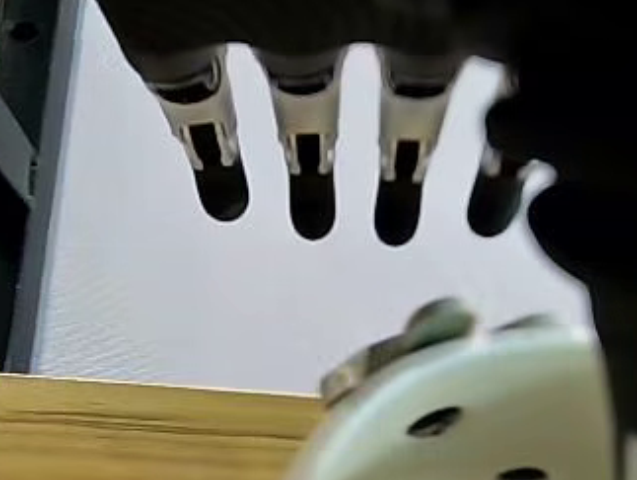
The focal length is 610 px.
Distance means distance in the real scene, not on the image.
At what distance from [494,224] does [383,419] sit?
0.115 m

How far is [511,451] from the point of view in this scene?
0.289ft

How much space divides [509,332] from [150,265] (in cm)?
42.5

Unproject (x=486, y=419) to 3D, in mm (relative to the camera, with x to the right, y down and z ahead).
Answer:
(24, 26, 84)

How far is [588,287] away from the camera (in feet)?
0.202

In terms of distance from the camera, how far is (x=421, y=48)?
71 mm

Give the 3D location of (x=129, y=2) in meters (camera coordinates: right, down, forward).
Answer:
(-0.022, -0.027, 0.080)

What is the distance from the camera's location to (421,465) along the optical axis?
0.281 feet

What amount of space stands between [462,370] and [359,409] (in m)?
0.015

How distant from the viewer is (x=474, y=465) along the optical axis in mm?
88

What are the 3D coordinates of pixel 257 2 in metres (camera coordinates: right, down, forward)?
(-0.007, -0.027, 0.076)

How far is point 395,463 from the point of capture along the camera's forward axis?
0.275 ft

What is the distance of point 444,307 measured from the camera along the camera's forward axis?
0.130 m

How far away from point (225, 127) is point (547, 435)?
107mm

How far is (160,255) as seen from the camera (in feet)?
1.589

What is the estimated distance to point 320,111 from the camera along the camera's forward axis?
0.476 ft

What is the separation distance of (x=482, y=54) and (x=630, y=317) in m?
0.030
